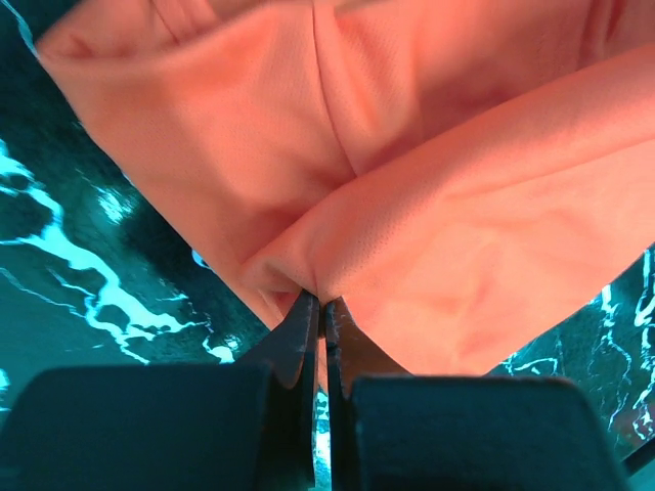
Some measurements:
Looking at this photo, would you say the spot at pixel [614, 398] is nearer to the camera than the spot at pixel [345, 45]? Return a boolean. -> false
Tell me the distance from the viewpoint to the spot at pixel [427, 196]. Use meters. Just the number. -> 0.133
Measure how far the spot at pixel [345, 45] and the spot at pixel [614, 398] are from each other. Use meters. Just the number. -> 0.357
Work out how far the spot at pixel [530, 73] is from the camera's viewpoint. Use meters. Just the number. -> 0.164
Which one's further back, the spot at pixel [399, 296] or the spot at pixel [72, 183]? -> spot at pixel [399, 296]
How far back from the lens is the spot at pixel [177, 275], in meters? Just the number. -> 0.160
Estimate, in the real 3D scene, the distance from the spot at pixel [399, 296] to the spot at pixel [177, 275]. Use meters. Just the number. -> 0.091
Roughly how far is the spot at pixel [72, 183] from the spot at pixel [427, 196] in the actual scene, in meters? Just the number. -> 0.120
